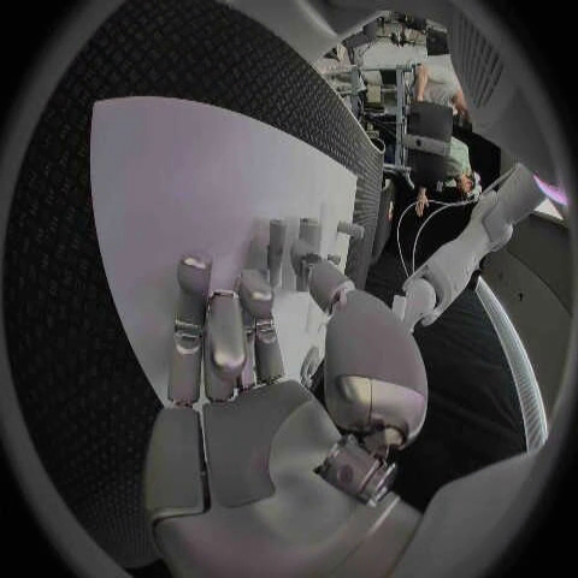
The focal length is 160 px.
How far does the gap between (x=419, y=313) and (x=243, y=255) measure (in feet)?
1.294

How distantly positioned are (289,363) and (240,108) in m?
0.261

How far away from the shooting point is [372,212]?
0.497 metres

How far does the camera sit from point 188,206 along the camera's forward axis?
0.083 m

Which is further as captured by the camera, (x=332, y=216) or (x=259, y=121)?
(x=332, y=216)

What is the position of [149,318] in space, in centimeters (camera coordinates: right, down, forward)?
(-8.4, 1.5, 7.9)

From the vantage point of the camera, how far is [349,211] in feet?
0.970

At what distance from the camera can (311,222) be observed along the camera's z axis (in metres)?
0.147

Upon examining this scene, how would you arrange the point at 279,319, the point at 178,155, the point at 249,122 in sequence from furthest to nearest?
1. the point at 279,319
2. the point at 249,122
3. the point at 178,155

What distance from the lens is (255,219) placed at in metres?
0.127

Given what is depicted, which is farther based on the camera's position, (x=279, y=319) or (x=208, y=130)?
(x=279, y=319)

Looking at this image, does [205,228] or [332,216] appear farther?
[332,216]

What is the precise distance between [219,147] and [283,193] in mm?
70

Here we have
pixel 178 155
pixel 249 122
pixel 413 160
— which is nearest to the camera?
pixel 178 155

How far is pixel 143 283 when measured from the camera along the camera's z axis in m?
0.073

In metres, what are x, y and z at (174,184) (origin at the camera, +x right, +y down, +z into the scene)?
(-0.063, -0.047, 0.073)

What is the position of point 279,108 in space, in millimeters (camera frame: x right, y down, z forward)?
(-4, -128, 111)

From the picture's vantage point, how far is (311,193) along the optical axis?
0.579 feet

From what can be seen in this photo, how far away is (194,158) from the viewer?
76 millimetres

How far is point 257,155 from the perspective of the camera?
10.9 centimetres

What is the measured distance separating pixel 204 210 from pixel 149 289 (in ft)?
0.170

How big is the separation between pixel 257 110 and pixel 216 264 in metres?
0.102

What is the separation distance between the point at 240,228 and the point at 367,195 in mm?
429
